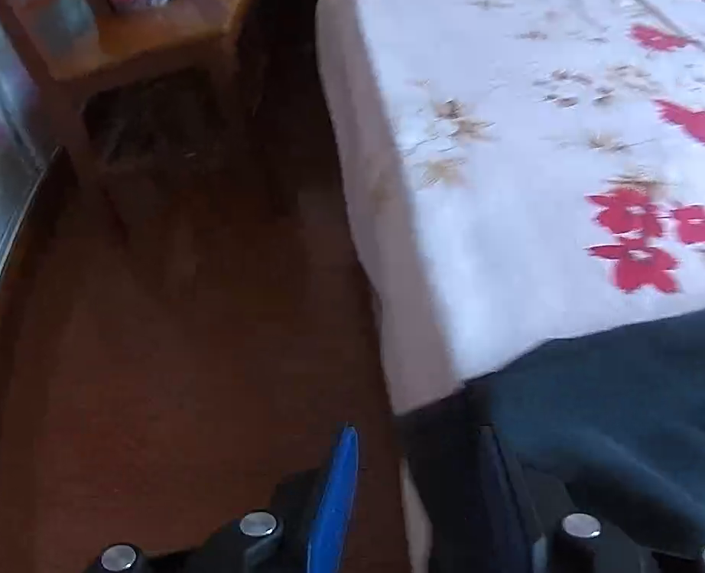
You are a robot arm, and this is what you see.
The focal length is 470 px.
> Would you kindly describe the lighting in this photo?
The lighting is uneven, with the floor in deep shadow and the pale fabric much brighter.
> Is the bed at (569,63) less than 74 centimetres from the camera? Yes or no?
Yes.
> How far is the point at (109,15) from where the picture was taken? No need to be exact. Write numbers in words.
Seventy-eight centimetres.
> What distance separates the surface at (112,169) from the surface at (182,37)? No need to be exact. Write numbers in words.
Thirty-one centimetres.
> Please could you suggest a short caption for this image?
A gripper beside a flower-patterned cover and a dark cloth.
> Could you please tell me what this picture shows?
A gripper is held above a dark reddish-brown floor beside what looks like a bed with a white floral cover and a dark cloth on it, with a piece of wooden furniture in the upper left.
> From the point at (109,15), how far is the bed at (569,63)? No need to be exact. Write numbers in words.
Ninety centimetres.
